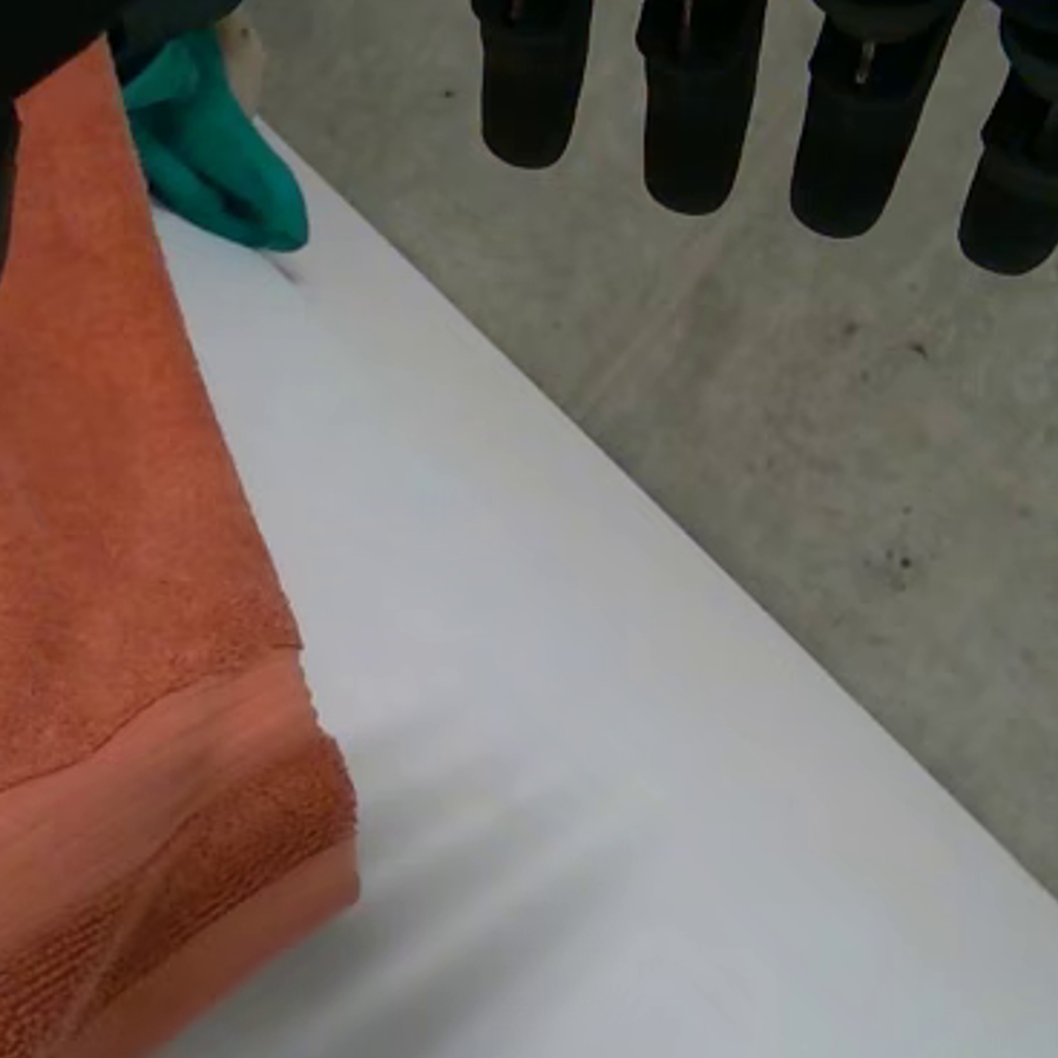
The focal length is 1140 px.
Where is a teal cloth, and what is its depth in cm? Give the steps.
Location: (214, 168)
Endpoints: (152, 58), (258, 246)
Size in the image = sqrt((258 - 152)**2 + (246 - 58)**2) = 216 px
Real size ~ 10.4 cm
Depth = focal length * real size / size in the image = 1140 * 10.4 / 216 = 54.9 cm
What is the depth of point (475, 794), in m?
0.378
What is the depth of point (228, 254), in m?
0.589
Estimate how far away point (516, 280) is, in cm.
74.1
